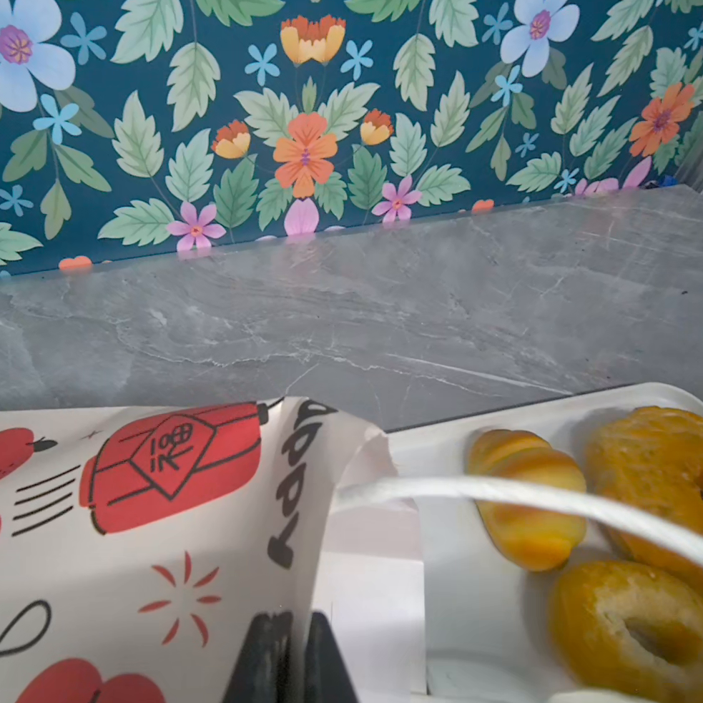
(1) Please estimate how far the glossy orange-brown bun at [693, 471] lies ahead of the gripper tips along its pointing axis. I need it in cm.
Solution: 19.1
(2) Quick one: lateral offset from the jaws to the glossy orange-brown bun at [693, 471]? I need it in cm. Positive means right.
Solution: 27.1
